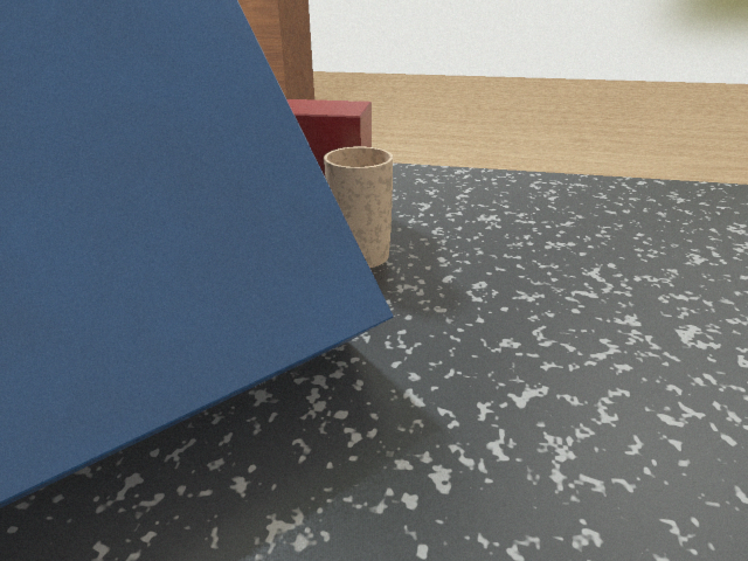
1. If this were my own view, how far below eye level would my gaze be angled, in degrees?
31
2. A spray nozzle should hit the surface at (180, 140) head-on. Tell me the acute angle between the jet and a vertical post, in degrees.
45
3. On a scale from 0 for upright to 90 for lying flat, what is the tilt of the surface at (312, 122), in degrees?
1
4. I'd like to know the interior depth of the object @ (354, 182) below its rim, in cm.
5.8
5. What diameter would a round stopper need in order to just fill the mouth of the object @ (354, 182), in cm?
3.5
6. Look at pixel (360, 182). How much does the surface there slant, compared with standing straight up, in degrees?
0
